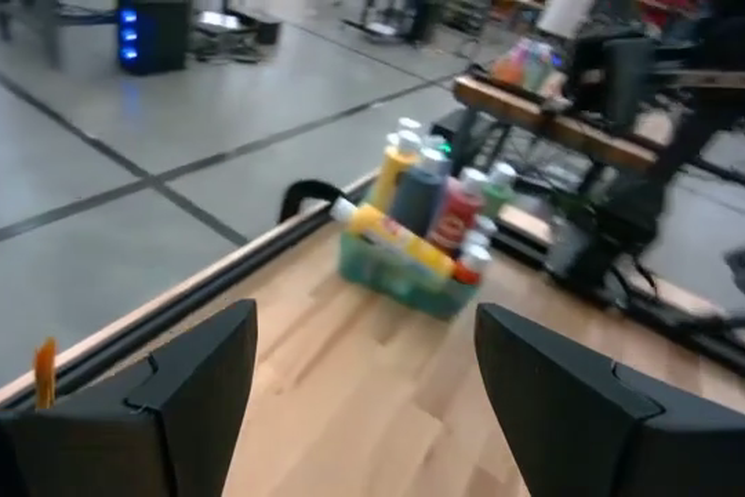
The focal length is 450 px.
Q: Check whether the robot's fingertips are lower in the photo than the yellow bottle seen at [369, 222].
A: yes
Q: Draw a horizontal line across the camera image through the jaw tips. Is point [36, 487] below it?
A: yes
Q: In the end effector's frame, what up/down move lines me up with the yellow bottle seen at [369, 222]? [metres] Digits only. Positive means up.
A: -0.097
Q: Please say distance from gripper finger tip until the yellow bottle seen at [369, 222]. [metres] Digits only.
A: 0.439
